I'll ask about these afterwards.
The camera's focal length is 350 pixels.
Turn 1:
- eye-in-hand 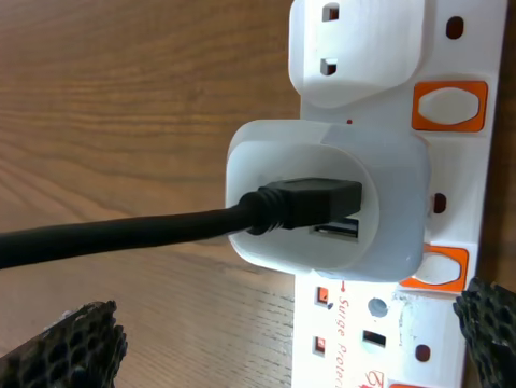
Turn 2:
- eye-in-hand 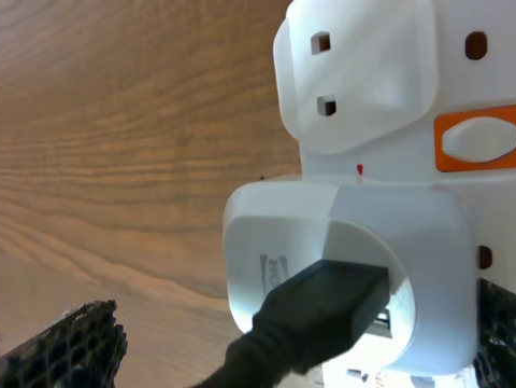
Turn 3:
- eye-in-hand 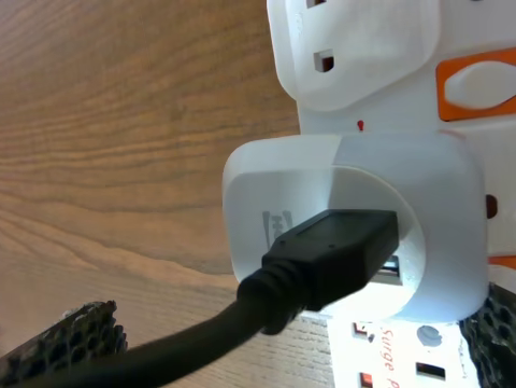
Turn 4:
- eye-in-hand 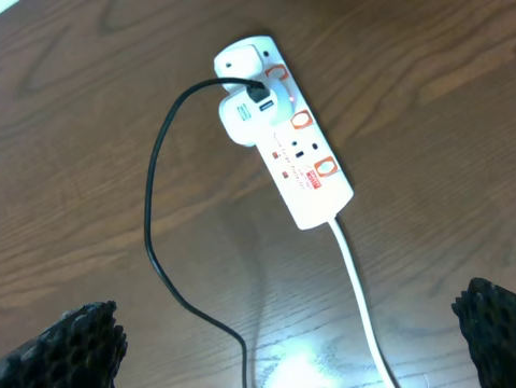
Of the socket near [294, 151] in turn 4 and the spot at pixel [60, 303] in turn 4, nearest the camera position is the socket near [294, 151] in turn 4.
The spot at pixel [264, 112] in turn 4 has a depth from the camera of 0.322 m.
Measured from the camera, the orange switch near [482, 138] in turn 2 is 0.085 m away.
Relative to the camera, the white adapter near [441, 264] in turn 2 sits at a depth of 0.068 m.
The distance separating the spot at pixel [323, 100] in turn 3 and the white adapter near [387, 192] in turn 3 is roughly 0.044 m.
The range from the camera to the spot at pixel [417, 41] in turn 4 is 0.347 m.
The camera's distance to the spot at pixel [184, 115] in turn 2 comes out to 0.180 m.
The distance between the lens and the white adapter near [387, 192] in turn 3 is 0.068 m.
